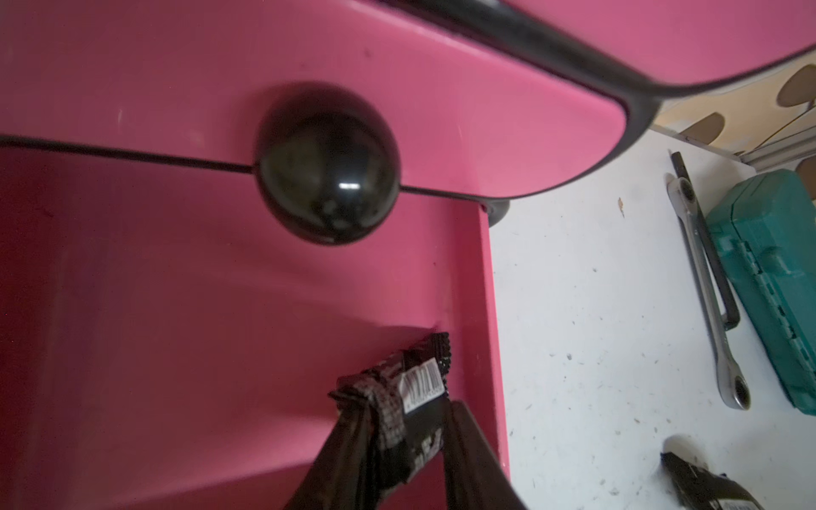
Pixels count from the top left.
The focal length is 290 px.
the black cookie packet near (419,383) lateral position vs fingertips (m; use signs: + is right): +0.005
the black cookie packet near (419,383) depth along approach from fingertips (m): 0.017
